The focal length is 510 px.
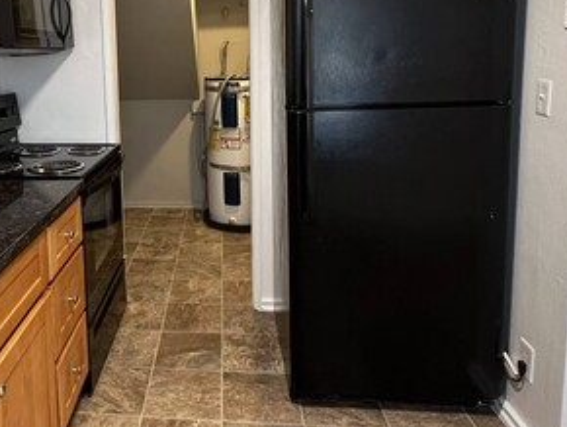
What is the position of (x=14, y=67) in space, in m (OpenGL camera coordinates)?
(-1.41, 0.75, -2.35)

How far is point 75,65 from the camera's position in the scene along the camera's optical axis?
7.80 ft

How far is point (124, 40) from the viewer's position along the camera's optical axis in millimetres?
3603

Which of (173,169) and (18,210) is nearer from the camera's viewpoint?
(18,210)

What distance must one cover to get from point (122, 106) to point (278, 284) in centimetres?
220

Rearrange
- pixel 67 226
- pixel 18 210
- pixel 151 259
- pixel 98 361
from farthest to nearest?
1. pixel 151 259
2. pixel 98 361
3. pixel 67 226
4. pixel 18 210

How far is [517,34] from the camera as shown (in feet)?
6.19

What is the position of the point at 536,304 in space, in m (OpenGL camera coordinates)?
(0.77, -0.26, -1.96)

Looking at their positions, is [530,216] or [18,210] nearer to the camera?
[18,210]

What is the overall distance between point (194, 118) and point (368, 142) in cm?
262

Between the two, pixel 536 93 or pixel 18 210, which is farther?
pixel 536 93

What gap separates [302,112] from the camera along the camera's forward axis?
5.91ft

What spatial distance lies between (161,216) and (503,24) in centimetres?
306

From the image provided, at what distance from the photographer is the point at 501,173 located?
194 centimetres

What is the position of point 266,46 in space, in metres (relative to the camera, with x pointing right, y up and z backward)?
(-0.10, 0.83, -2.45)

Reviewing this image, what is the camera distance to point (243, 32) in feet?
13.3

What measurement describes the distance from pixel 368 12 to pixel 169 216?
289cm

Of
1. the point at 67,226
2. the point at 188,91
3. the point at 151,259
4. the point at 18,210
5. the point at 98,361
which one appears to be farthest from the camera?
the point at 188,91

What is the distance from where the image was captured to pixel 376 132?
1.85 m

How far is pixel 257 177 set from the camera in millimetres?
2640

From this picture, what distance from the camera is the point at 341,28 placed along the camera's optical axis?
173 centimetres

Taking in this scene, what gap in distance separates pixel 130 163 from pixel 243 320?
6.94ft

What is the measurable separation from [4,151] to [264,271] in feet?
4.82
